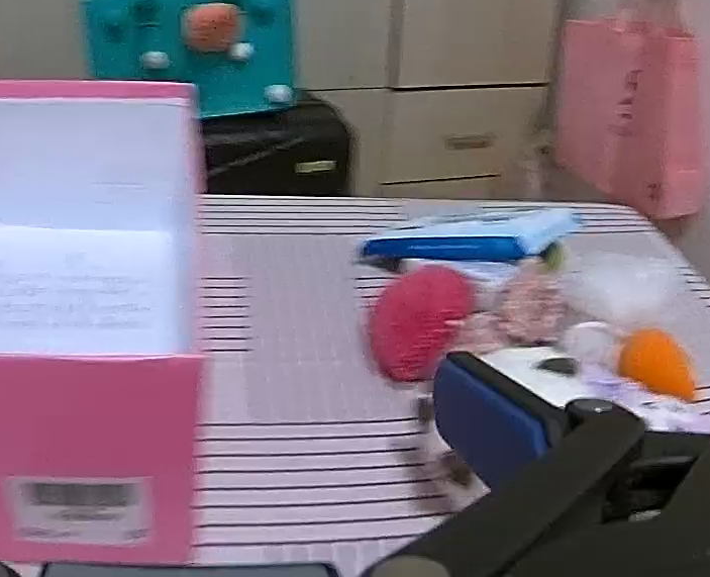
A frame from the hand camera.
The nearer to the camera, of the pink box near (15, 265) and point (698, 125), is the pink box near (15, 265).
The nearer to the camera, of point (131, 515) and point (335, 99), is point (131, 515).
The nearer to the camera, of point (595, 194) and point (412, 499), is point (412, 499).
The nearer to the camera, of point (442, 140) and point (613, 281), is point (613, 281).
